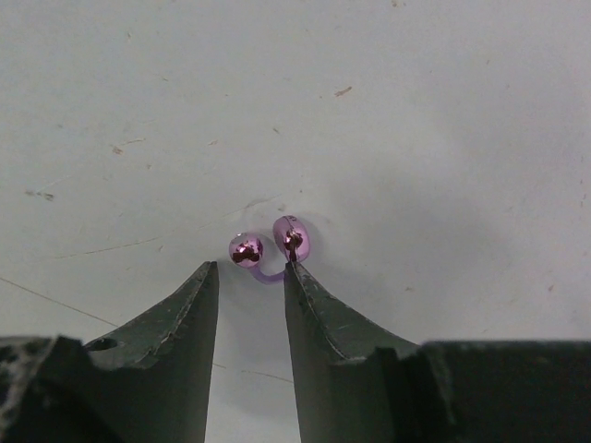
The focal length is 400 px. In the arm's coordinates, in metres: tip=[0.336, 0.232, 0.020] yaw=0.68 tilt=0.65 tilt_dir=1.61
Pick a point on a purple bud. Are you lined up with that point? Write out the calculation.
Purple bud: at (246, 250)
Where the gripper would land if lowered vertically: (244, 262)
Gap right in the image ≈ 0.000 m
Gap up in the image ≈ 0.005 m
Image right, in the arm's axes = (cos(yaw), sin(yaw)) = (cos(0.68), sin(0.68)) = (0.778, 0.629)
Image up, in the arm's axes = (-sin(yaw), cos(yaw)) = (-0.629, 0.778)
Move = gap right × image right + gap up × image up = 0.000 × (0.778, 0.629) + 0.005 × (-0.629, 0.778) = (-0.003, 0.004) m
Target = tip + move = (0.336, 0.232) + (-0.003, 0.004) = (0.333, 0.236) m
Distance to move = √((-0.003)² + 0.004²) = 0.005 m
Lined up (within 0.02 m)? 0.005 < 0.02, so yes
